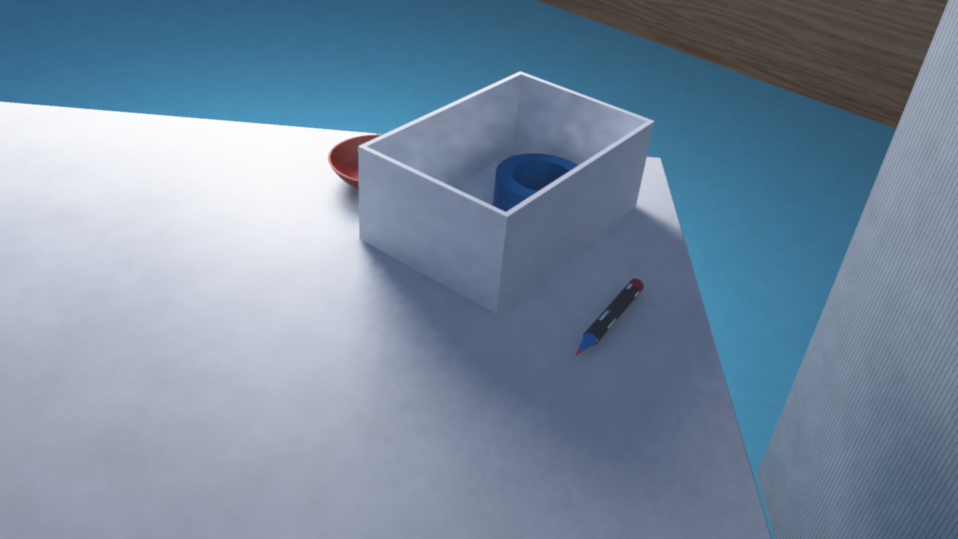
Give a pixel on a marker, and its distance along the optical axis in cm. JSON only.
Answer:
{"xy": [611, 314], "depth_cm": 86.6}

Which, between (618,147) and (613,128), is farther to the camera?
(613,128)

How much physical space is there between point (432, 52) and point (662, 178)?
2.187 m

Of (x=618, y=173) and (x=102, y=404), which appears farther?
(x=618, y=173)

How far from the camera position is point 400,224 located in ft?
2.999

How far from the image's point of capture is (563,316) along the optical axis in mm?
883

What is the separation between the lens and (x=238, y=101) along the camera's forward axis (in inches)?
106.60

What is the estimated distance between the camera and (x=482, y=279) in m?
0.870

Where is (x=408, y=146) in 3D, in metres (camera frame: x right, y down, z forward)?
(-0.081, -0.142, 0.963)

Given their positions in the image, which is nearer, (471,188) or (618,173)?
(618,173)

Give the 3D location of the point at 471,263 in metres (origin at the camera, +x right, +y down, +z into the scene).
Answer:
(-0.007, -0.006, 0.869)

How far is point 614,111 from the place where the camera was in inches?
40.59

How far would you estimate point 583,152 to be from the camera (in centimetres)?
108.6

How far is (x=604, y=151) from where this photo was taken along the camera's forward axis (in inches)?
36.78

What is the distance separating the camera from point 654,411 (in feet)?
2.556

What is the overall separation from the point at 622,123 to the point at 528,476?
499mm

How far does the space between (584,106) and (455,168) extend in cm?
18.1

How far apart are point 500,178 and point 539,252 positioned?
144 millimetres
